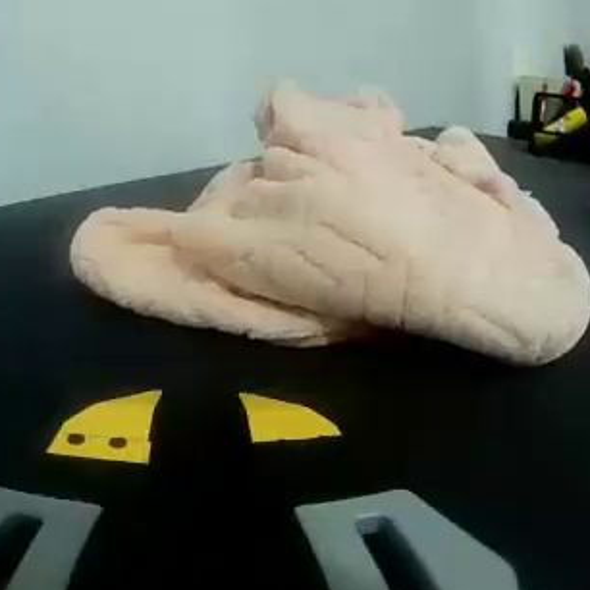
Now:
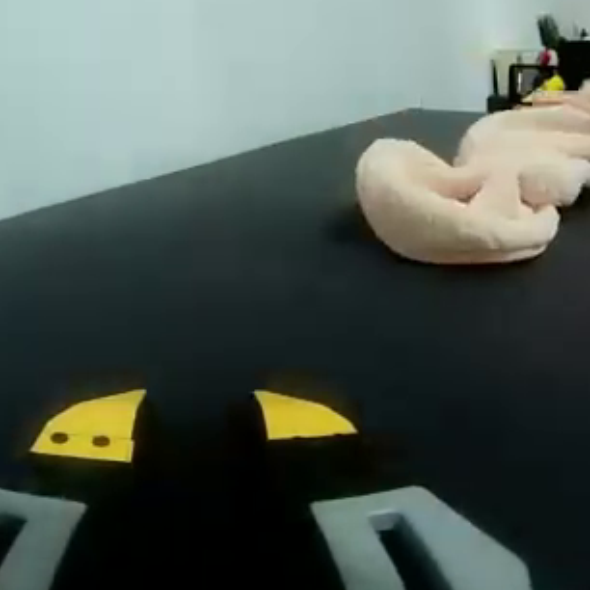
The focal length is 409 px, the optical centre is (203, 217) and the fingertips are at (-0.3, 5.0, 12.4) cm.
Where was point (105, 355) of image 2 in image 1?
[122, 356]
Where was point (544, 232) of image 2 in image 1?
[552, 265]
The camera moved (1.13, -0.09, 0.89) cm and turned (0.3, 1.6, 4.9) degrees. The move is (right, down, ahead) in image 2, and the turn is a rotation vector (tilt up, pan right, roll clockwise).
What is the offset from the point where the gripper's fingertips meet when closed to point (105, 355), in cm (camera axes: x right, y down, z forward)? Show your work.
Same point in image 1: (122, 356)
Lens distortion: too large to triangulate
Estimated depth ≈ 16.4 cm
Right of the camera ≈ -4.2 cm
Down from the camera ≈ 5.9 cm
Offset = (right, down, depth) − fingertips = (-4.2, 5.9, 16.4) − (-0.3, 5.0, 12.4) = (-3.9, 0.9, 4.0) cm
Would closing now pinch that exact spot? no
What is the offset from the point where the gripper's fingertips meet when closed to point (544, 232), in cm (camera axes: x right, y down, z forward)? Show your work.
Same point in image 1: (552, 265)
Lens distortion: too large to triangulate
Estimated depth ≈ 16.1 cm
Right of the camera ≈ 18.3 cm
Down from the camera ≈ 0.8 cm
Offset = (right, down, depth) − fingertips = (18.3, 0.8, 16.1) − (-0.3, 5.0, 12.4) = (18.6, -4.2, 3.7) cm
Would closing now pinch that exact spot? no
